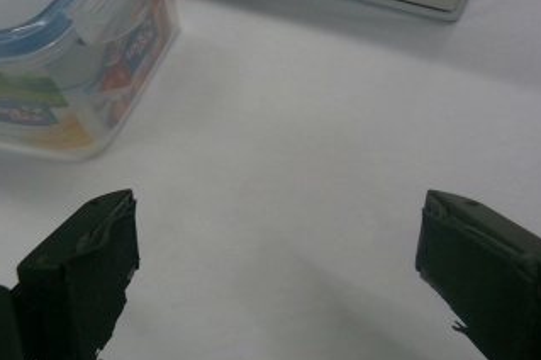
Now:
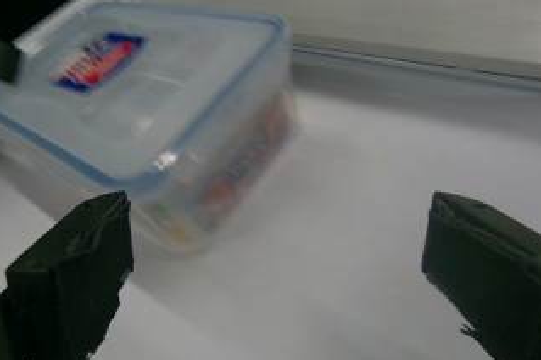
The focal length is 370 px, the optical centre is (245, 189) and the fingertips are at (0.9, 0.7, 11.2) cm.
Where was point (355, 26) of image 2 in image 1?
out of view
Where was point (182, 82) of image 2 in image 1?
out of view
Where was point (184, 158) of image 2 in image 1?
[82, 7]
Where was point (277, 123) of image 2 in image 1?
[161, 12]
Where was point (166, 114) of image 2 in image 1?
out of view
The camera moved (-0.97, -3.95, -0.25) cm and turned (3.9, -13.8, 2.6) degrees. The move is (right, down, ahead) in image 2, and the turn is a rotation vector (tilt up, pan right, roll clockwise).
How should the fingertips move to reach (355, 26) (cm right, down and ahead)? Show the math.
Match in image 1: out of view, so can't triangulate
Depth by eye ~ 25.1 cm
Right of the camera = (x - centre x) * depth / focal length = (355 - 245) * 25.1 / 370 = 7.5 cm
Down from the camera = (y - centre y) * depth / focal length = (26 - 189) * 25.1 / 370 = -11.1 cm
From the fingertips = (right, down, depth) - fingertips = (7.5, -11.1, 25.1) - (0.9, 0.7, 11.2) = (6.6, -11.8, 13.9) cm
Between the fingers? no
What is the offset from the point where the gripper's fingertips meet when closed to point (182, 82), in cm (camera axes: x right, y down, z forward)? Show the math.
Match in image 1: out of view, so can't triangulate
Depth by eye ~ 17.6 cm
Right of the camera = (x - centre x) * depth / focal length = (182 - 245) * 17.6 / 370 = -3.0 cm
Down from the camera = (y - centre y) * depth / focal length = (82 - 189) * 17.6 / 370 = -5.1 cm
From the fingertips = (right, down, depth) - fingertips = (-3.0, -5.1, 17.6) - (0.9, 0.7, 11.2) = (-3.9, -5.8, 6.4) cm
Between the fingers? no
